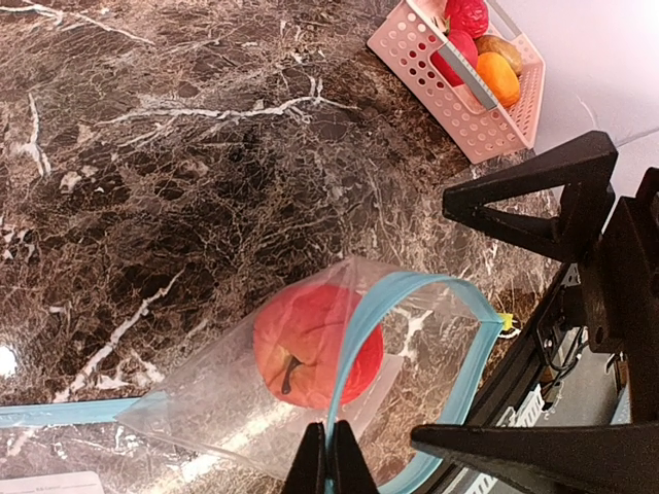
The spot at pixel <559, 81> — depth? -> 0.470 meters
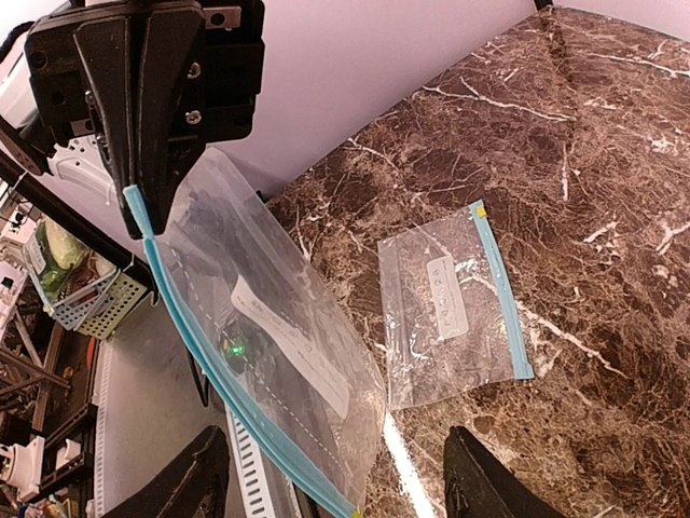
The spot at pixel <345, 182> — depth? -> 0.542 meters
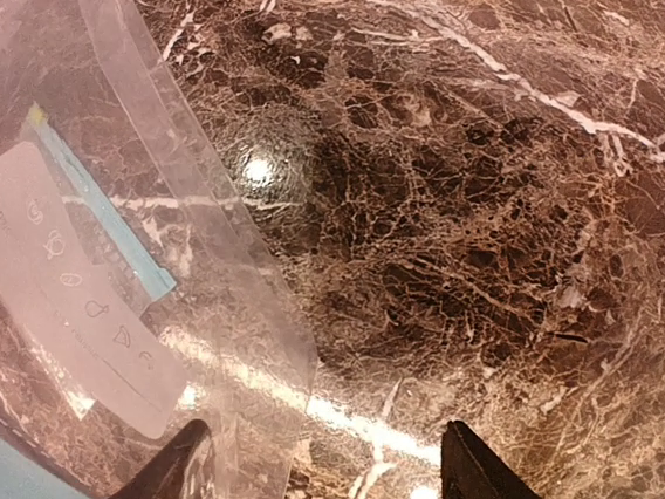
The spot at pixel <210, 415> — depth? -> 0.198 meters
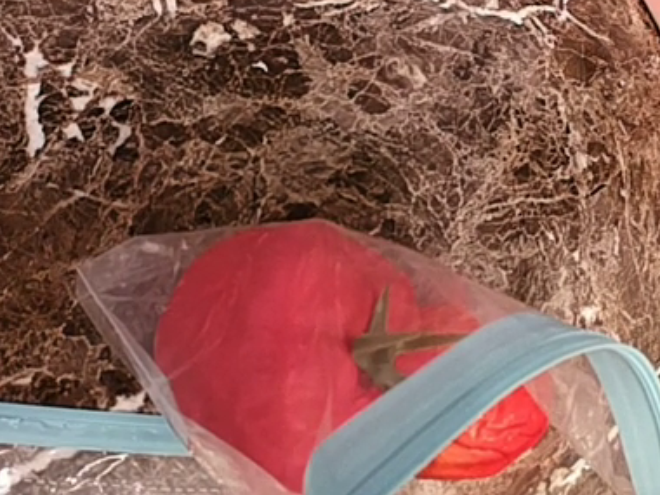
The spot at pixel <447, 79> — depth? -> 0.261 meters
